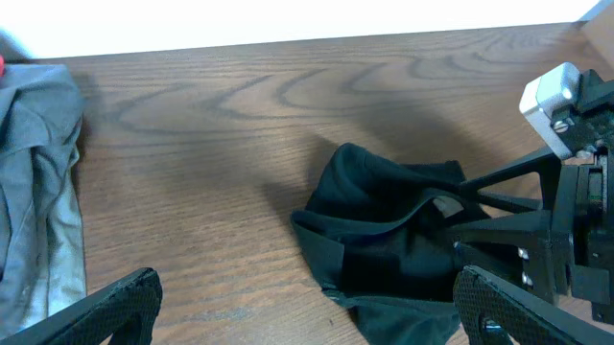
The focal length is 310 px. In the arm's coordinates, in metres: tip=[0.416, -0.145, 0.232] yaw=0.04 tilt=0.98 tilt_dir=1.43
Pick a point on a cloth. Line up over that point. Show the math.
Cloth: pixel (41, 101)
Where the gripper would land: (241, 322)
Gap right in the picture ≈ -0.193 m
Gap up in the picture ≈ 0.159 m
Picture right, in the arm's axes = (cos(yaw), sin(yaw)) = (cos(0.04), sin(0.04)) = (0.999, 0.040)
Picture up, in the arm's axes = (-sin(yaw), cos(yaw)) = (-0.040, 0.999)
Move = gap right × picture right + gap up × picture up = -0.193 × (0.999, 0.040) + 0.159 × (-0.040, 0.999) = (-0.199, 0.151) m
Target = tip + move = (0.416, -0.145) + (-0.199, 0.151) = (0.217, 0.006) m
Length of the move = √((-0.199)² + 0.151²) = 0.250 m
Already lined up (within 0.02 m)? 0.250 ≥ 0.02, so no
